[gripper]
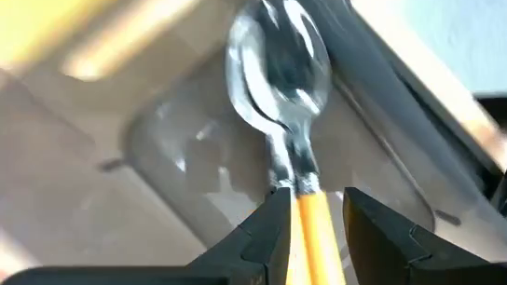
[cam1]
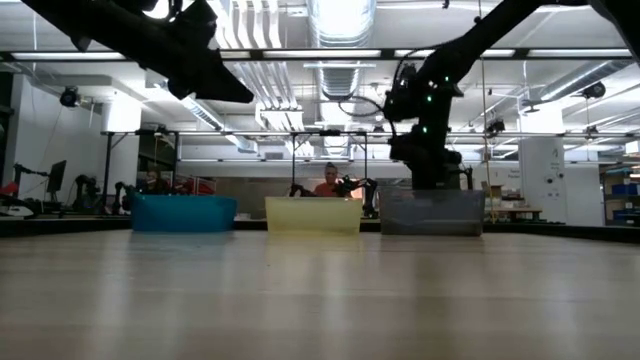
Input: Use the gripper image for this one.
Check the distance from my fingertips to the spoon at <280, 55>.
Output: 7.1 centimetres.
